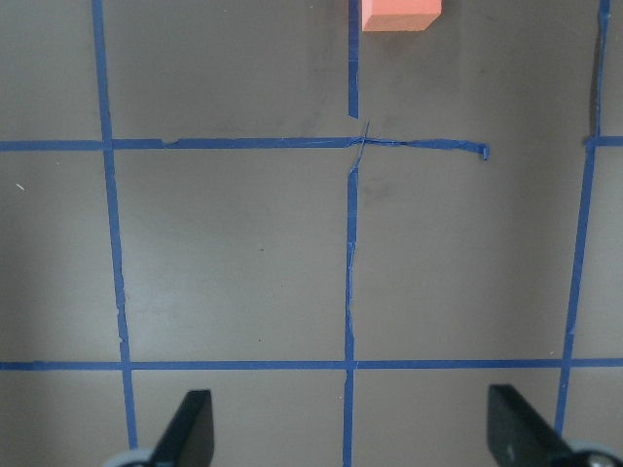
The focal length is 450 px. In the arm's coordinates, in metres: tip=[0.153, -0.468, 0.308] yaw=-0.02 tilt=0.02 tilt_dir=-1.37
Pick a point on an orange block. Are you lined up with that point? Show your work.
Orange block: at (382, 19)
Spot straight below the gripper: (325, 252)
Error right in the image ≈ 0.052 m
Error up in the image ≈ 0.211 m
Image right, in the arm's axes = (cos(yaw), sin(yaw)) = (cos(-0.02), sin(-0.02)) = (1.000, -0.020)
Image up, in the arm's axes = (-sin(yaw), cos(yaw)) = (0.020, 1.000)
Move = error right × image right + error up × image up = 0.052 × (1.000, -0.020) + 0.211 × (0.020, 1.000) = (0.056, 0.210) m
Target = tip + move = (0.153, -0.468) + (0.056, 0.210) = (0.209, -0.258) m
Distance to move = √(0.056² + 0.210²) = 0.217 m
Lined up (within 0.02 m)? 0.217 ≥ 0.02, so no
